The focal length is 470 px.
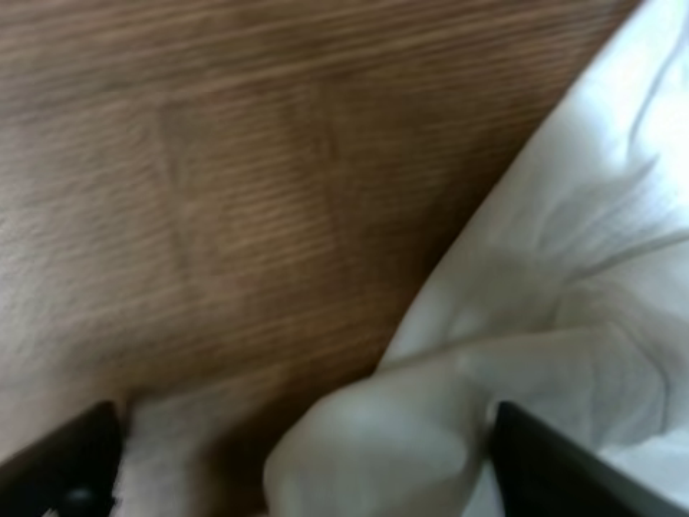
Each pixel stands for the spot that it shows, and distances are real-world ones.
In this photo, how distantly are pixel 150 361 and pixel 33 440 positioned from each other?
29 millimetres

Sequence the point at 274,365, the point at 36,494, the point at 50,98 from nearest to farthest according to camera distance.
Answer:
the point at 36,494 < the point at 50,98 < the point at 274,365

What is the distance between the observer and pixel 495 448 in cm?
9.6

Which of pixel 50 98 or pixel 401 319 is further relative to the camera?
pixel 401 319

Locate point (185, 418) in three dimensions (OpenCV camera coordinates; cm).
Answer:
(-3.7, 3.7, 10.5)

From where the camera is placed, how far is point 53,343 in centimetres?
9.5

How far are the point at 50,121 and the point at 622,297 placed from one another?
148 millimetres

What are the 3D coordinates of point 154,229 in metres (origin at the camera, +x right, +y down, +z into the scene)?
(-0.042, -0.006, 0.099)

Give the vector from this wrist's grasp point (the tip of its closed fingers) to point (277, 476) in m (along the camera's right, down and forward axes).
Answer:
(-0.008, 0.017, 0.014)

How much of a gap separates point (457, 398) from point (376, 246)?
0.042 meters

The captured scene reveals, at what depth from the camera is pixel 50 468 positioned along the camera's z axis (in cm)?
6.7

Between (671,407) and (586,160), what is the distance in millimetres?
69

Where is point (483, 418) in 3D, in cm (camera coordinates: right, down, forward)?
(3.4, 3.9, 11.6)

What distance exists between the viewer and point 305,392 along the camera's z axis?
0.114 metres

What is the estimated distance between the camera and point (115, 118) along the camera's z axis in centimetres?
9.5

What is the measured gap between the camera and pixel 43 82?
0.090 meters

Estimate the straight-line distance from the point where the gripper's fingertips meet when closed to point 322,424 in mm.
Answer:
16

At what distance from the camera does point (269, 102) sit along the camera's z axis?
0.104 metres

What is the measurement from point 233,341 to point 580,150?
0.101 m

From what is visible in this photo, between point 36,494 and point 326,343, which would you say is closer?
point 36,494

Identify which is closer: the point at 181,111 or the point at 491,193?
the point at 181,111

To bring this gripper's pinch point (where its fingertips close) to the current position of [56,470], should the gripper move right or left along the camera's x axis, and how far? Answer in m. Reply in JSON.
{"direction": "left", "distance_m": 0.036}

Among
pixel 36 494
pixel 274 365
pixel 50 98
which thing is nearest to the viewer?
pixel 36 494

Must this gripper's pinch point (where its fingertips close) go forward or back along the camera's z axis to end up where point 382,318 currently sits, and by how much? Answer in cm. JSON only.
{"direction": "forward", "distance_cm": 2.3}

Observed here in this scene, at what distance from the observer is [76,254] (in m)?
0.095

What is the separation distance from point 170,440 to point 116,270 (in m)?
0.041

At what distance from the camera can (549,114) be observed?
128 millimetres
